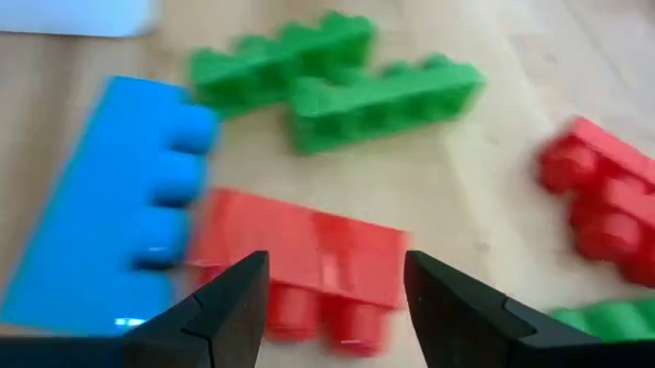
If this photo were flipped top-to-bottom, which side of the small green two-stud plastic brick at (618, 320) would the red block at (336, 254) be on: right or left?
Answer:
left
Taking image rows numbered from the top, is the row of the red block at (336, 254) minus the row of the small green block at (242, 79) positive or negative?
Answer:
positive
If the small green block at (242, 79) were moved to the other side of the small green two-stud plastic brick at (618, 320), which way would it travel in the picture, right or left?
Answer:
right
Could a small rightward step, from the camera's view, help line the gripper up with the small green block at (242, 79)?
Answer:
no
